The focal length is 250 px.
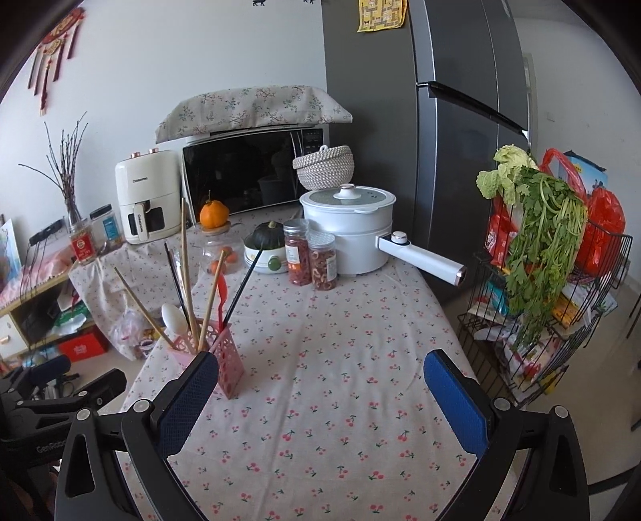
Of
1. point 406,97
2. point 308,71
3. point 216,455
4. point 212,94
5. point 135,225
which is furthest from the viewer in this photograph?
point 308,71

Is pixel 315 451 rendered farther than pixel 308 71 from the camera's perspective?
No

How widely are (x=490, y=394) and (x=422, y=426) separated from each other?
33.4 centimetres

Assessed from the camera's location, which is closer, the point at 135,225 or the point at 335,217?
the point at 335,217

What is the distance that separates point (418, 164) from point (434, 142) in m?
0.09

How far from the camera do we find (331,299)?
527 mm

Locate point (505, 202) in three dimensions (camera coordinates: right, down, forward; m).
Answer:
(0.342, -0.150, 0.352)

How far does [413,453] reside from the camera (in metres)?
0.24

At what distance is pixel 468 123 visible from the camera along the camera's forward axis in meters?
0.55

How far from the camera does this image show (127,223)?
1.959 ft

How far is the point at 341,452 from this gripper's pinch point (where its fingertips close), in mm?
215

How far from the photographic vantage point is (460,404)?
71mm

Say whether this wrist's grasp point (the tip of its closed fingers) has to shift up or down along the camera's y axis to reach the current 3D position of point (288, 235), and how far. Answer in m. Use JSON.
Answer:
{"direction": "up", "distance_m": 0.136}

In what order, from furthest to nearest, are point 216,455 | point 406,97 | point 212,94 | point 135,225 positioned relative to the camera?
point 135,225 > point 406,97 > point 212,94 > point 216,455

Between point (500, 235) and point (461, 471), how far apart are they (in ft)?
1.39

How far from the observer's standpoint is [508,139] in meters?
0.68

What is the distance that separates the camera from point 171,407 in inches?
2.52

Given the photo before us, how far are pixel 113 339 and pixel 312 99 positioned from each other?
3.544ft

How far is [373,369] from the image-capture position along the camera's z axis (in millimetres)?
368

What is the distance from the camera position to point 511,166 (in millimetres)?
283

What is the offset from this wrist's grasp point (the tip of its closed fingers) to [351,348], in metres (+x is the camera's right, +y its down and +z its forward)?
(0.048, 0.076, 0.281)

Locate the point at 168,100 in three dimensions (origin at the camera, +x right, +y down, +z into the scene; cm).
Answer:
(-61.1, -71.7, 62.9)

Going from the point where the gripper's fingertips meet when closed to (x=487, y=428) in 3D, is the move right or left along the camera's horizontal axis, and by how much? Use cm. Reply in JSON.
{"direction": "right", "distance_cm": 5.0}

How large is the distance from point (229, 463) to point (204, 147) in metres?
0.72

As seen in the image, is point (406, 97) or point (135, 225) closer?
point (406, 97)

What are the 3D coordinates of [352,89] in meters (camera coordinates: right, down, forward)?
(0.114, -0.730, 0.724)

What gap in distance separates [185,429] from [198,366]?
0.03 metres
